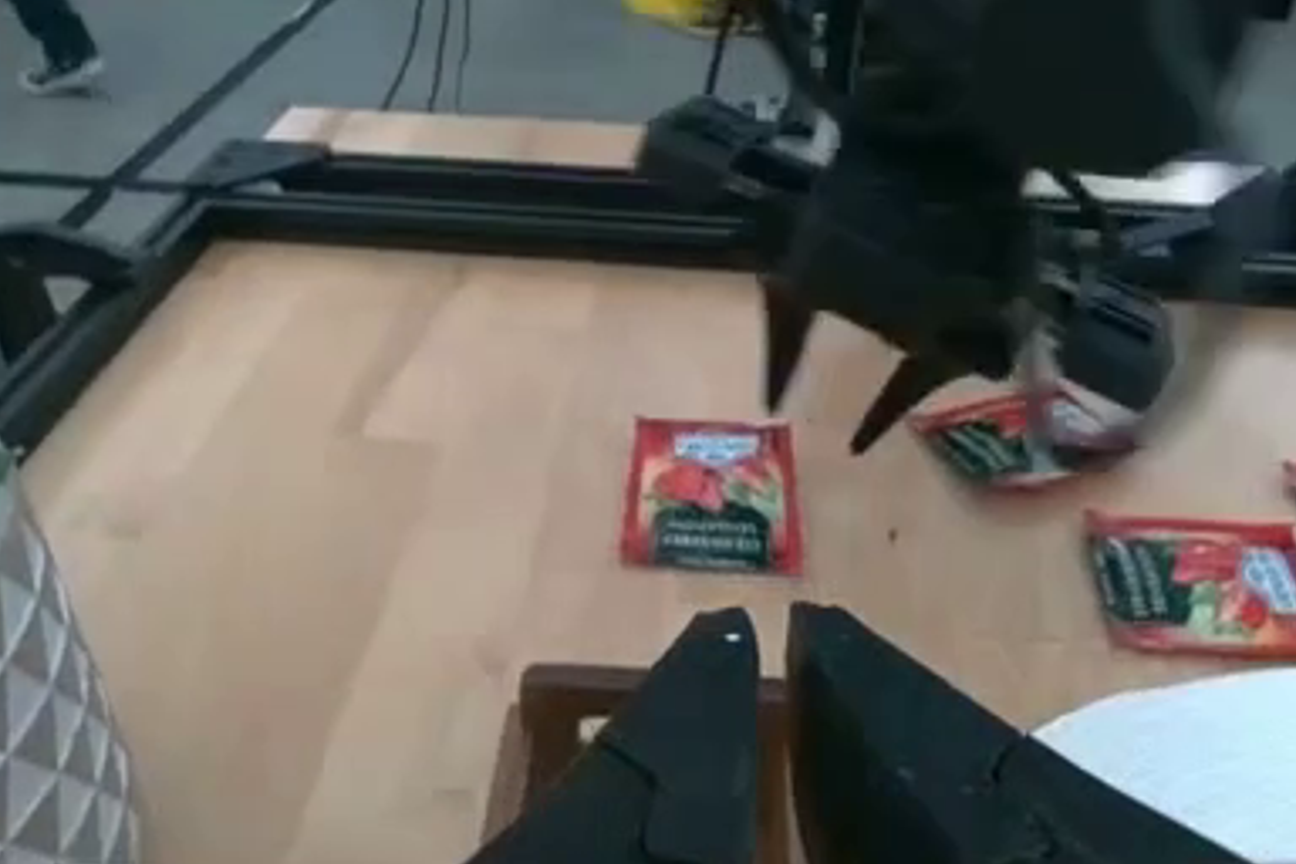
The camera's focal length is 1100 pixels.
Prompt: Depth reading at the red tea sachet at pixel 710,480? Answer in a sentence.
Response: Measured from the camera, the red tea sachet at pixel 710,480 is 42.2 cm away.

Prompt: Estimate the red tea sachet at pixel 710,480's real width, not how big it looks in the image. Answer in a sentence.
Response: The width of the red tea sachet at pixel 710,480 is 6.3 cm.

